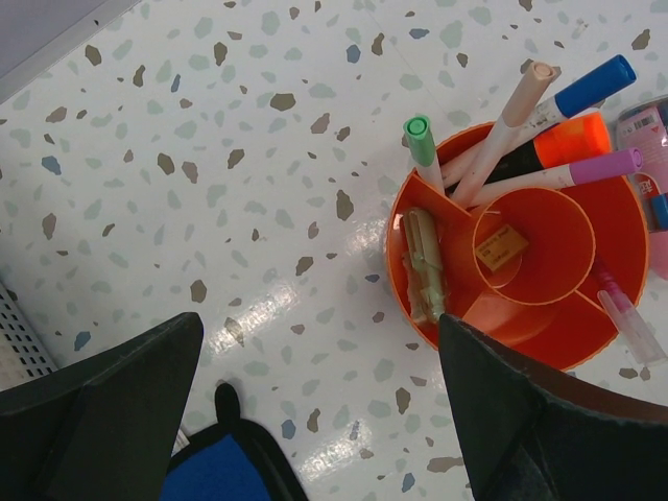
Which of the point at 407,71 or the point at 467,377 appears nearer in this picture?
the point at 467,377

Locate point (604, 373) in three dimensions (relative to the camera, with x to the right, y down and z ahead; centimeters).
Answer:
(20.8, 9.4, 31.6)

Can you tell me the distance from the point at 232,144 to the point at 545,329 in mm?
280

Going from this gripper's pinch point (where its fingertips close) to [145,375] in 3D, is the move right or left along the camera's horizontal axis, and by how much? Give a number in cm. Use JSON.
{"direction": "left", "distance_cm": 4.2}

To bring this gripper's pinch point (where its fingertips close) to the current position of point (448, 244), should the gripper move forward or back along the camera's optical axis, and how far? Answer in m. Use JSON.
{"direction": "forward", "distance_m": 0.112}

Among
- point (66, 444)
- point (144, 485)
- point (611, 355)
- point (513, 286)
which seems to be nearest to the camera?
point (66, 444)

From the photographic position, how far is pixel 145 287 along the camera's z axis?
34.1 centimetres

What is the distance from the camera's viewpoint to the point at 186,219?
1.121ft

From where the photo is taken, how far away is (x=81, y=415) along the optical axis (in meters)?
0.08

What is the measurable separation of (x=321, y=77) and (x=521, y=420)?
1.049ft

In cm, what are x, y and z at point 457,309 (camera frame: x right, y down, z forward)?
(7.2, 3.4, 24.9)

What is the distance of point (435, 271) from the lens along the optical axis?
0.857ft

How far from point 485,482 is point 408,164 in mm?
267

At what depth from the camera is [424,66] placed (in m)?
0.34

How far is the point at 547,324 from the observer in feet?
0.91

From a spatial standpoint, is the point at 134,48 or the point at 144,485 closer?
the point at 144,485

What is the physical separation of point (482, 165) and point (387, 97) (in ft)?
0.45

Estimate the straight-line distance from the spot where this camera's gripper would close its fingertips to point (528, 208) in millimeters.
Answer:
160

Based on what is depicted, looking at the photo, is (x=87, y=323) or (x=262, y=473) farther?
(x=87, y=323)

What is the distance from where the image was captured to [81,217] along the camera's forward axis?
0.35 m

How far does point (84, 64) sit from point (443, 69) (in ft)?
1.02

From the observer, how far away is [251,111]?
0.34 meters

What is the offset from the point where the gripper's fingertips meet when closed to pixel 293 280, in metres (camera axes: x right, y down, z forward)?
(-0.030, -0.003, 0.186)

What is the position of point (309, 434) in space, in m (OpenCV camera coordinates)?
(-0.025, 0.146, 0.328)

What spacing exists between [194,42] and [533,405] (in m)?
0.38

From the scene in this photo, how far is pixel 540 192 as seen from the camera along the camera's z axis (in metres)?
0.21

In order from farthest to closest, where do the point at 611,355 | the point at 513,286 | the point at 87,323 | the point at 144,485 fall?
the point at 87,323 > the point at 611,355 > the point at 513,286 > the point at 144,485
